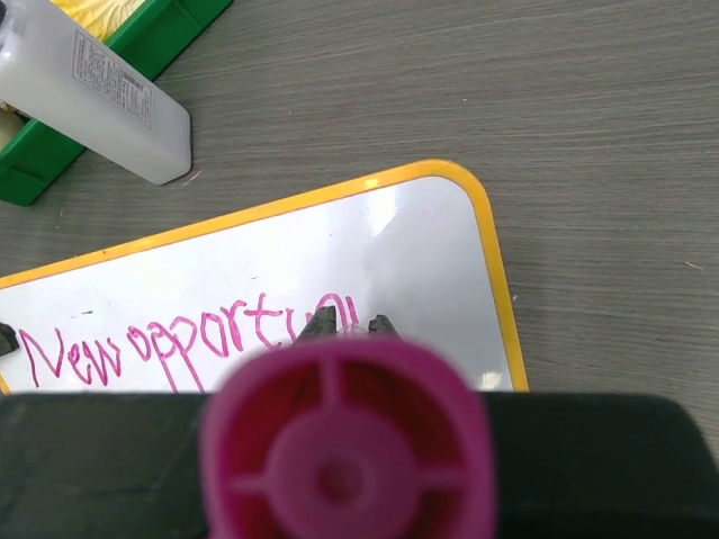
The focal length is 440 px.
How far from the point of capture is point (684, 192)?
24.8cm

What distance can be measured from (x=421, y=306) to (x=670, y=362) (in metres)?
0.155

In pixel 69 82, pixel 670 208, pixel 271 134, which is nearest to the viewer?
pixel 670 208

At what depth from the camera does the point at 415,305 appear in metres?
0.173

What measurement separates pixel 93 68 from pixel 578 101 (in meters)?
0.352

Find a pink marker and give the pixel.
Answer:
[348,445]

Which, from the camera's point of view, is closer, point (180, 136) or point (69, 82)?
point (69, 82)

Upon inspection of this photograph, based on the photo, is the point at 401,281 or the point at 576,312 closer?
the point at 401,281

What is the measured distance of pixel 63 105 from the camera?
31.3 centimetres

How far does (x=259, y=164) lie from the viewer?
38.2cm

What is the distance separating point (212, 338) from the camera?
20.6 centimetres

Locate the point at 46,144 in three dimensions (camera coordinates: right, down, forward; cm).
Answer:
(-32.8, -13.1, 45.7)

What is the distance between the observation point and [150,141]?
371mm

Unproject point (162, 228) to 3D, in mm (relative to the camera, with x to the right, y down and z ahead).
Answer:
(-184, -38, 410)

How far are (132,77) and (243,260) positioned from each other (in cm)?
28.0

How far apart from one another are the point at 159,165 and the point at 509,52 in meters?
0.306

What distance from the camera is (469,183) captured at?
5.99 inches

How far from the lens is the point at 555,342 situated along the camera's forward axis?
0.833 ft
